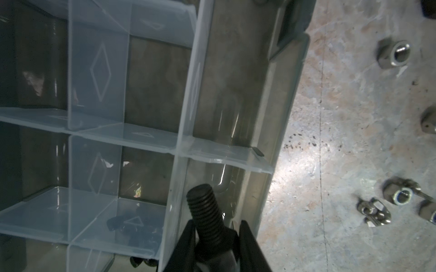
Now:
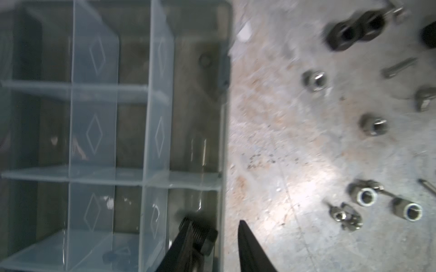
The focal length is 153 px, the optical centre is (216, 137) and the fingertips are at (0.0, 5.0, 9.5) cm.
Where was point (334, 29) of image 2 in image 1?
out of view
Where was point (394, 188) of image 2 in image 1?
[429, 190]
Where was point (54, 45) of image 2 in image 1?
out of view
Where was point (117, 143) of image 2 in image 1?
[128, 91]
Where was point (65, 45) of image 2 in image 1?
out of view
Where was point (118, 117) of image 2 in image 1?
[130, 55]
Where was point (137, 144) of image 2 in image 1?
[153, 97]
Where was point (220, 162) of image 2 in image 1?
[256, 137]
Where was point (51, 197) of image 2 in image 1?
[37, 148]
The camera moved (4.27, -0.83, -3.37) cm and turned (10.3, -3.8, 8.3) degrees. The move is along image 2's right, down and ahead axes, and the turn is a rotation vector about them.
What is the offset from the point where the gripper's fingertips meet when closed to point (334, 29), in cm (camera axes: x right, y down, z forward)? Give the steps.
Same point in image 1: out of view, so can't triangulate
Depth by eye ≈ 15.5 cm
Right of the camera ≈ 12.1 cm
Down from the camera ≈ -10.3 cm
Offset = (right, down, depth) - fingertips = (12.1, -10.3, 15.5) - (0.0, 5.0, 9.5) = (12.1, -15.3, 6.0) cm
Between the fingers? no
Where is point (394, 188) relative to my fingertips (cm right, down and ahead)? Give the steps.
Same point in image 1: (429, 190)
Lens distortion: small
With the camera's turn undone = (429, 190) rotated by (-10.3, 3.8, -8.3) degrees = (488, 192)
Disparity in x = 488 - 394 = 94 px
Pixels from centre = 488 - 216 = 272 px
Depth = (focal length · move right - pixels from centre · move ahead) / disparity = (153 · 4.27 - 272 · (-3.37)) / 94 = (653.31 - (-916.64)) / 94 = 1569.95 / 94 = 16.7 cm
Right of the camera ≈ 19.6 cm
Down from the camera ≈ 5.3 cm
Offset = (right, down, depth) - fingertips = (19.6, 5.3, 16.7) - (0.0, 5.0, 9.5) = (19.6, 0.3, 7.2) cm
Between the fingers? no
